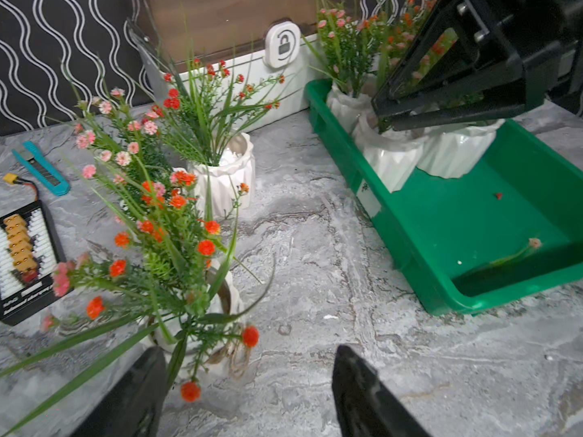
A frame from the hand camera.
Of the storage box at (401, 242) and the blurred white label at (367, 191), which sits deeper in the scene?
A. the blurred white label
B. the storage box
-> A
How far would I have to move to get from the spot at pixel (324, 218) to the white case at (237, 19) in a straight line?
A. 10 inches
B. 6 inches
-> A
Which one is more in the foreground, the spot at pixel (561, 5) or the spot at pixel (396, 285)?
A. the spot at pixel (561, 5)
B. the spot at pixel (396, 285)
-> A
need distance the spot at pixel (561, 5) to the blurred white label at (367, 191)
A. 9 inches
B. 18 inches
-> A
What's the depth of the white case at (237, 19) in this frame?
A. 12 inches
B. 20 inches
C. 8 inches
D. 32 inches
-> A
Camera-to-spot at pixel (400, 236) range?
A. 3 inches
B. 26 inches
C. 12 inches
D. 6 inches
-> C
Distance of the spot at pixel (485, 380) relative to the storage box at (401, 242)?
A. 11 inches
B. 42 inches
C. 21 inches
D. 5 inches
-> D
